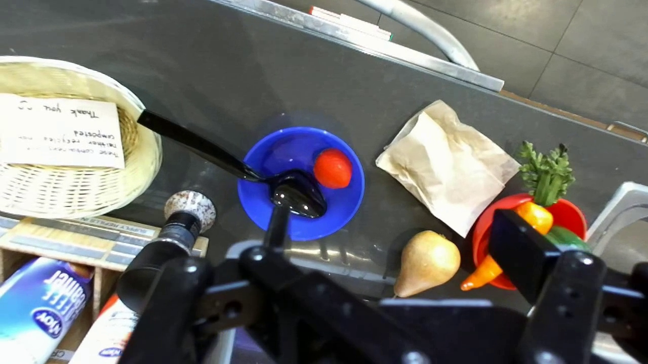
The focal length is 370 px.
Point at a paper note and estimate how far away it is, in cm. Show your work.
Location: (61, 132)
Endpoints: (60, 166), (63, 98)
Size in pixels = sqrt((63 - 60)^2 + (166 - 98)^2) = 68 px
Actual size ≈ 7.6 cm
Distance from the camera = focal length * actual size / size in pixels = 370 * 7.6 / 68 = 41.4 cm
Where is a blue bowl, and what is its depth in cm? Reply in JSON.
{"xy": [341, 212], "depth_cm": 43.9}
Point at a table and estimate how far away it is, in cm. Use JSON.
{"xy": [202, 66], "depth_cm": 39.3}
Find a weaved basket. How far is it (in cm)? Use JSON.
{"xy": [76, 192], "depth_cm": 41.2}
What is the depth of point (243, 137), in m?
0.430
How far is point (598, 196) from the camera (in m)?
0.492
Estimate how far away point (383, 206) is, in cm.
47.9
